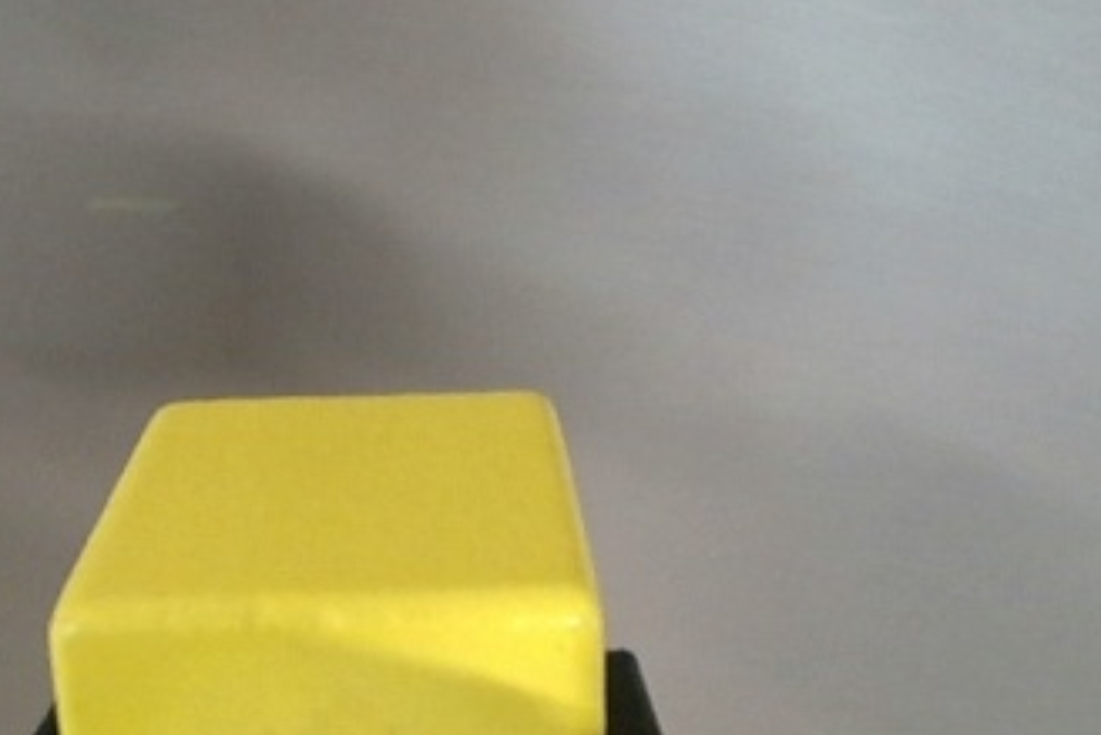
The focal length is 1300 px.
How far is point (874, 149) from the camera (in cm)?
26.3
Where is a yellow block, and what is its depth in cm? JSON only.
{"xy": [327, 622], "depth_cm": 11.3}
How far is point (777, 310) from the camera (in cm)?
27.1
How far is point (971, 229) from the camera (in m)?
0.265
